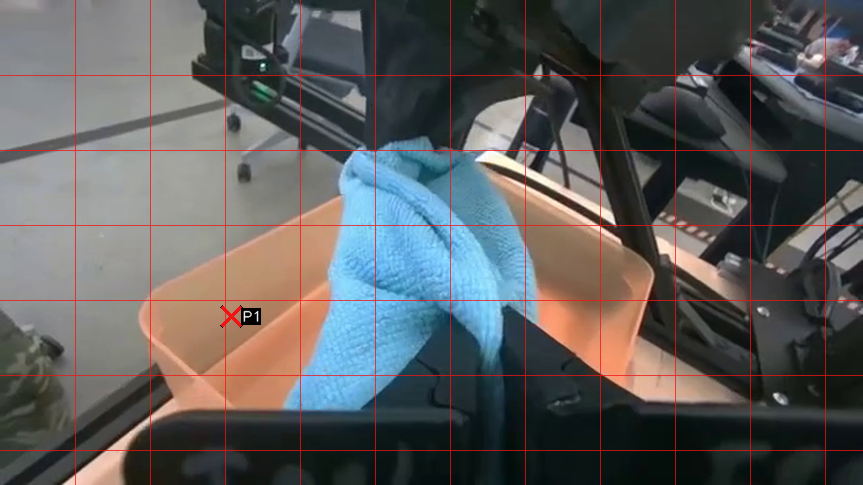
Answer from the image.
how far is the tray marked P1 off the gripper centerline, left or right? Left 113 millimetres.
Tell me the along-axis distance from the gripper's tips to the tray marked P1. 98 millimetres.
